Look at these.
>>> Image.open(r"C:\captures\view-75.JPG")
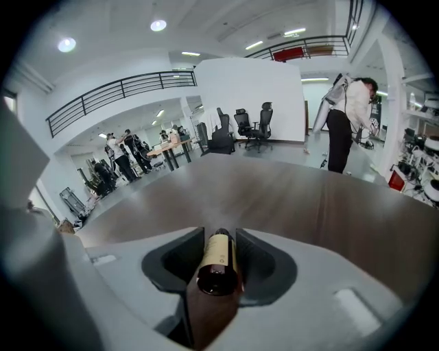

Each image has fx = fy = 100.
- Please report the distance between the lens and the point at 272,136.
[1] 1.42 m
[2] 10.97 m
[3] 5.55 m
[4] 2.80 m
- [4] 2.80 m
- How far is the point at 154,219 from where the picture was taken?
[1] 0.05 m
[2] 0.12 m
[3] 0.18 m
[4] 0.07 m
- [3] 0.18 m
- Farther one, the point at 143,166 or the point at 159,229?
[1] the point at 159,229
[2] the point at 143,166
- [2] the point at 143,166
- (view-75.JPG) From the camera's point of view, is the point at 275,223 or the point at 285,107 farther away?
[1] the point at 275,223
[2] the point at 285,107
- [2] the point at 285,107
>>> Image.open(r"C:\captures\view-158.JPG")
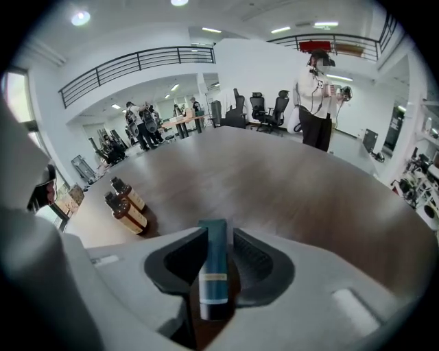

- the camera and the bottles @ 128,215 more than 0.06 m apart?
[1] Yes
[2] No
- [1] Yes
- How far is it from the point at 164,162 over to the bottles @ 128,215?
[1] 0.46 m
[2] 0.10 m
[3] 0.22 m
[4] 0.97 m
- [3] 0.22 m
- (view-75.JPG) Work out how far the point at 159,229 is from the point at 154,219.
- 0.04 m
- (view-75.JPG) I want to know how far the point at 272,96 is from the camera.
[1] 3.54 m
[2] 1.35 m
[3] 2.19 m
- [3] 2.19 m
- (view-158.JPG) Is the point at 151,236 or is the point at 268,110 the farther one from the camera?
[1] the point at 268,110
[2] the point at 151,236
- [1] the point at 268,110
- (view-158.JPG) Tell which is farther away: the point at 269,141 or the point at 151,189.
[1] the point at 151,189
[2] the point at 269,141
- [2] the point at 269,141
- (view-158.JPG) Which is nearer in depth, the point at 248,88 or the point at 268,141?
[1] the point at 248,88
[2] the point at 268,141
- [2] the point at 268,141
